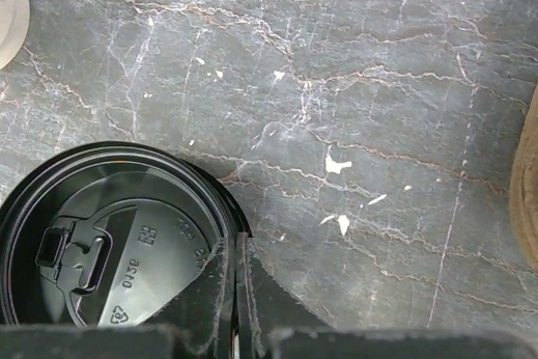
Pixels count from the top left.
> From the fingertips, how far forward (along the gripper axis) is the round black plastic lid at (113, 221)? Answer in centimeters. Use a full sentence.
The forward offset of the round black plastic lid at (113, 221) from the gripper's fingertips along the tool axis is 1.9 cm.
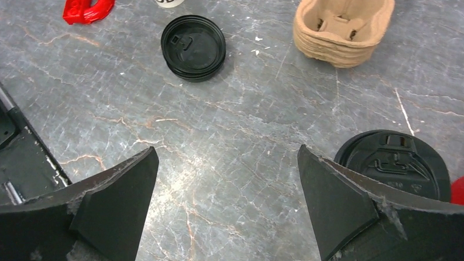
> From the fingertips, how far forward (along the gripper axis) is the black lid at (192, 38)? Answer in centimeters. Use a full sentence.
The forward offset of the black lid at (192, 38) from the gripper's fingertips along the tool axis is 25.3 cm.
